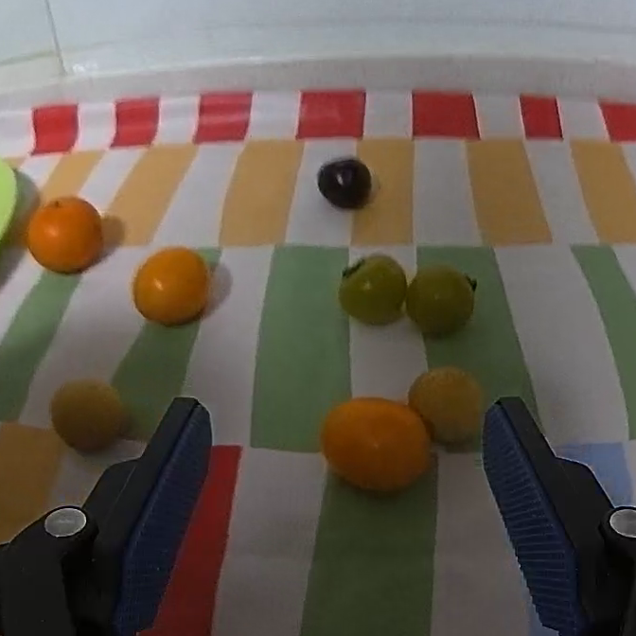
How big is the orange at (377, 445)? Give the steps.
Actual span ≈ 3.5 cm
Edge pixels: (321, 445), (430, 445)
Span in the image = 430 - 321 = 109 px
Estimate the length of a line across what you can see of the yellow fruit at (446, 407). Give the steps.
Actual span ≈ 2.6 cm
Edge pixels: (446, 367), (446, 444)
Span in the image = 444 - 367 = 77 px
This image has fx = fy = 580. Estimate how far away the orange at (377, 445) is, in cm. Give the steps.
Distance from the camera = focal length × actual span / span in the image = 580 × 3.5 / 109 = 18.6 cm
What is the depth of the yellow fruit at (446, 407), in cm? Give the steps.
Distance from the camera = focal length × actual span / span in the image = 580 × 2.6 / 77 = 19.6 cm
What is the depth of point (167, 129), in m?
0.387
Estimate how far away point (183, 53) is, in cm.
38.6
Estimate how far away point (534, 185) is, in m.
0.324
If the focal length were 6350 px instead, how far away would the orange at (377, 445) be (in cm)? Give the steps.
Distance from the camera = focal length × actual span / span in the image = 6350 × 3.5 / 109 = 203.9 cm
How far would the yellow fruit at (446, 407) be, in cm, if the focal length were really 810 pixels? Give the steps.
Distance from the camera = focal length × actual span / span in the image = 810 × 2.6 / 77 = 27.4 cm
